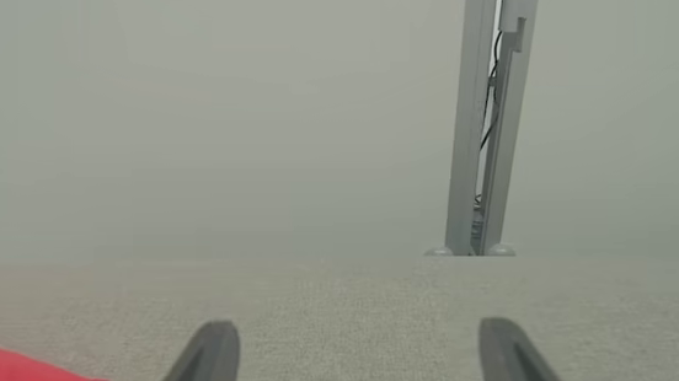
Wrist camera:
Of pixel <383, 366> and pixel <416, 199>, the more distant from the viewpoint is pixel <416, 199>.
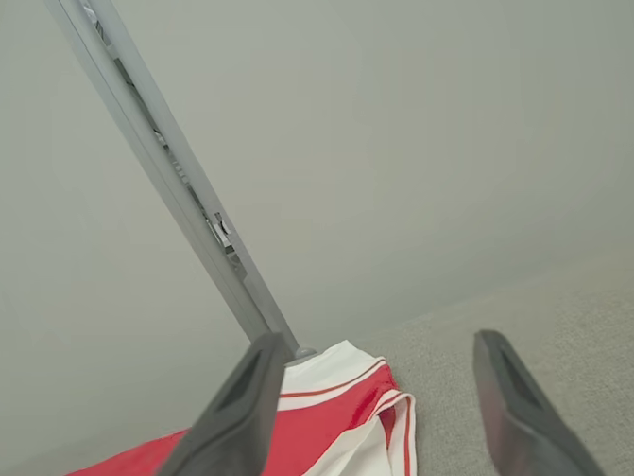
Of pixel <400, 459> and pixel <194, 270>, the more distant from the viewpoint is pixel <194, 270>.
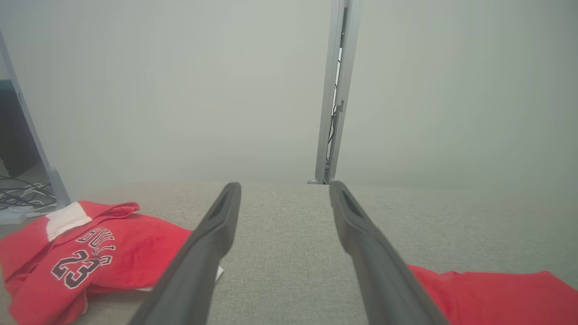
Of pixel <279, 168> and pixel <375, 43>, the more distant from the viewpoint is pixel <279, 168>.
